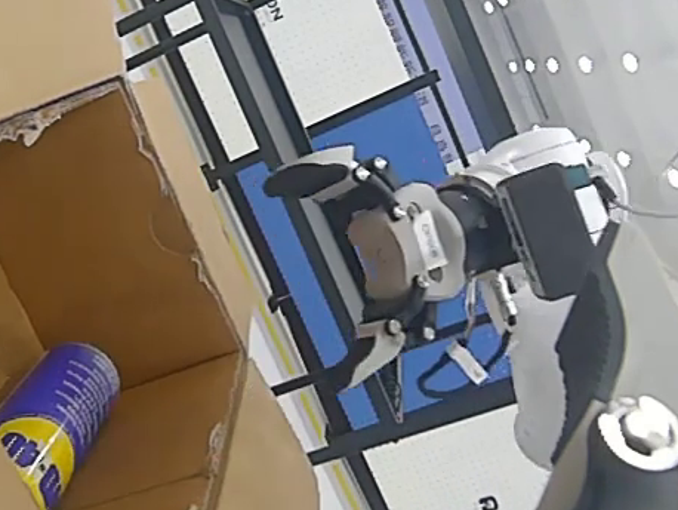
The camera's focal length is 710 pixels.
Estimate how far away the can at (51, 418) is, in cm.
45.6
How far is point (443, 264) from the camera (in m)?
0.431
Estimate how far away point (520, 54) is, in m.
6.547
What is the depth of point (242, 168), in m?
3.330
